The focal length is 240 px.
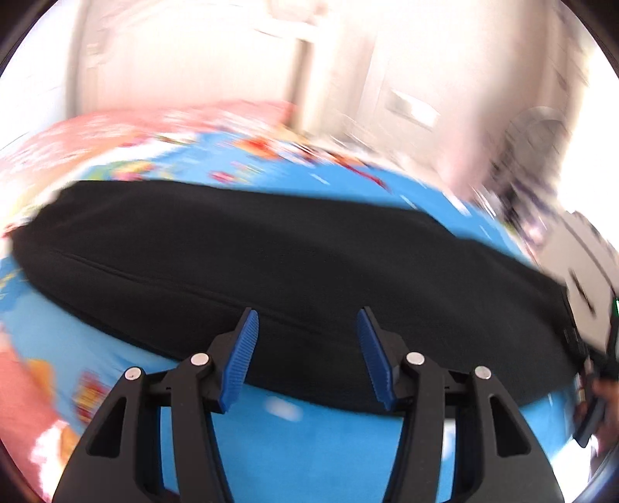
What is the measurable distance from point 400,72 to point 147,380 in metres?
1.001

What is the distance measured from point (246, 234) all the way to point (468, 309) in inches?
9.26

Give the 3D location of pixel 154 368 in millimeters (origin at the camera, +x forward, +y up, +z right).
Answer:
(124, -76, -105)

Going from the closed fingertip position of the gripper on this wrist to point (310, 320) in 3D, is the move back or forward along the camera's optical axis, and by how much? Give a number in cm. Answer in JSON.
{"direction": "forward", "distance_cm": 3.5}

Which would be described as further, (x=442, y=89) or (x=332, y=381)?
(x=442, y=89)

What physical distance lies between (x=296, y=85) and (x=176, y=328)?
34.72 inches

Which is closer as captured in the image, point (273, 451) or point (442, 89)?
point (273, 451)

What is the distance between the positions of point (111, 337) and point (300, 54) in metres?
0.936

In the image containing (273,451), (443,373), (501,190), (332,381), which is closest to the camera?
(443,373)

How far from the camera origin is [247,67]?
2.227ft

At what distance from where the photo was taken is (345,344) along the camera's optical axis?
159 mm

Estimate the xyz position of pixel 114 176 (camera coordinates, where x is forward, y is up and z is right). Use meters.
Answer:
(0.310, 0.144, -0.354)

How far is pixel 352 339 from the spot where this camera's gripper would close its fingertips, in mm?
52

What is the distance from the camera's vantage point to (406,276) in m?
0.221

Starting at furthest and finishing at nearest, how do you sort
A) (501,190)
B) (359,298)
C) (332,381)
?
(501,190), (359,298), (332,381)

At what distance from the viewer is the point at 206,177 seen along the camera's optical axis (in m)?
0.332

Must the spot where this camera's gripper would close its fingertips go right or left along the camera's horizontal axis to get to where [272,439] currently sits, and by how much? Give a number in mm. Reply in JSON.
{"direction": "left", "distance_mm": 21}

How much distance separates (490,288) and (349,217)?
0.680 ft

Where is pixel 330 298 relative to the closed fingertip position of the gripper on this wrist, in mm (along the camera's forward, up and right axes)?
(51, 2, 18)

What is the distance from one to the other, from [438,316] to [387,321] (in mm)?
58

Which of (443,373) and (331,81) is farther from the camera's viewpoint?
(331,81)

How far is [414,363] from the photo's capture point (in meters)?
0.071

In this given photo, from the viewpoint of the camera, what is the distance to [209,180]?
1.062ft

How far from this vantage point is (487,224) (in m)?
0.455

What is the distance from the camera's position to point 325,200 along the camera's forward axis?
0.288 metres

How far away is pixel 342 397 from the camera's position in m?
0.138

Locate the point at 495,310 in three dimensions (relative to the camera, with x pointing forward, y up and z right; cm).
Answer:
(21.2, -6.5, 22.1)
